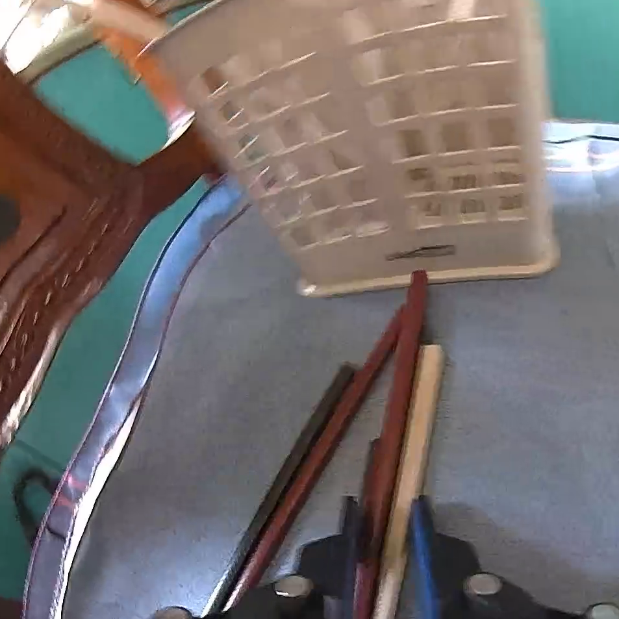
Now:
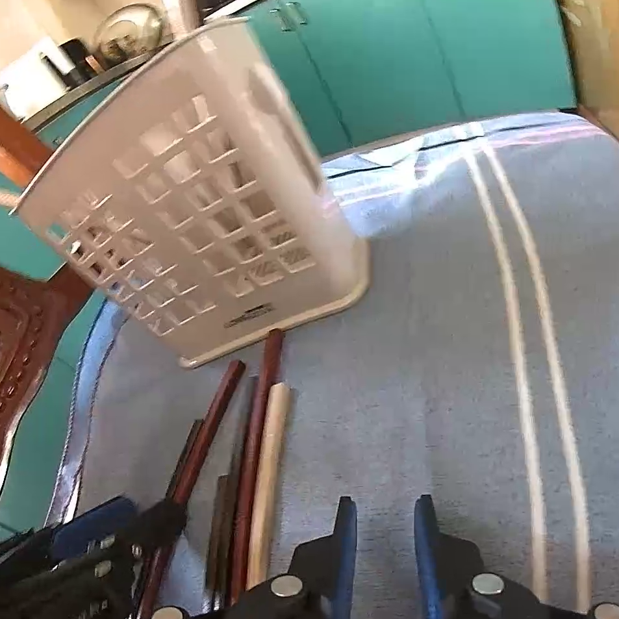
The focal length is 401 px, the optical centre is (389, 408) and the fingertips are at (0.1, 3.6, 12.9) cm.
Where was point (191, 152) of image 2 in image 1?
[455, 43]
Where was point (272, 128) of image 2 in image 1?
[537, 59]
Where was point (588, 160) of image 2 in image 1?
out of view
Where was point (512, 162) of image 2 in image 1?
out of view
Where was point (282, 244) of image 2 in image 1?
[507, 185]
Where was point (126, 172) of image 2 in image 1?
[357, 32]
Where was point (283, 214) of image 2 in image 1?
[519, 153]
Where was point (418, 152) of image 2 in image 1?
[589, 139]
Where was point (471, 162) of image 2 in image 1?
out of view
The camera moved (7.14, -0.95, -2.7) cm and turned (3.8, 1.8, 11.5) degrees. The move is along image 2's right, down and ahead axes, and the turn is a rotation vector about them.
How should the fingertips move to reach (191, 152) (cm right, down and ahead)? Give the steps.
In image 1: (455, 43)
Lens distortion: too large to triangulate
Depth by eye ≈ 12.0 cm
Right of the camera ≈ -7.8 cm
Down from the camera ≈ -10.1 cm
Offset = (right, down, depth) - fingertips = (-7.8, -10.1, 12.0) - (0.1, 3.6, 12.9) = (-7.9, -13.7, -0.9) cm
Between the fingers? no
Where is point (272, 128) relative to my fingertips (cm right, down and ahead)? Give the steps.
In image 1: (537, 59)
Lens distortion: too large to triangulate
Depth by eye ≈ 12.9 cm
Right of the camera ≈ -4.8 cm
Down from the camera ≈ -11.4 cm
Offset = (right, down, depth) - fingertips = (-4.8, -11.4, 12.9) - (0.1, 3.6, 12.9) = (-4.9, -15.0, 0.0) cm
Between the fingers? no
